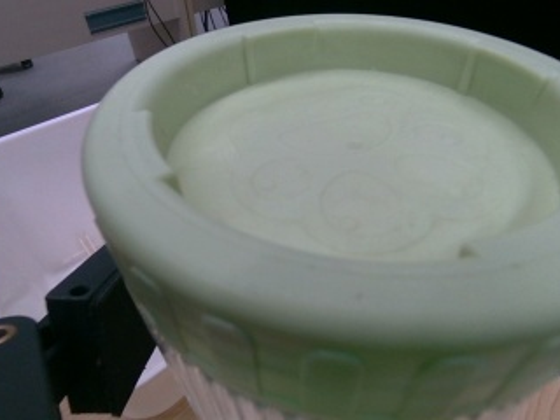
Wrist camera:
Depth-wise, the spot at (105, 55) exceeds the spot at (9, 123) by 48 cm.
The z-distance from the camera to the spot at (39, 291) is 23 cm.
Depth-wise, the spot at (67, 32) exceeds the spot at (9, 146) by 106 cm.
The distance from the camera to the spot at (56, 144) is 22 cm.
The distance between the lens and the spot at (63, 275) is 24 cm.
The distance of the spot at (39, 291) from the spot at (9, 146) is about 8 cm.
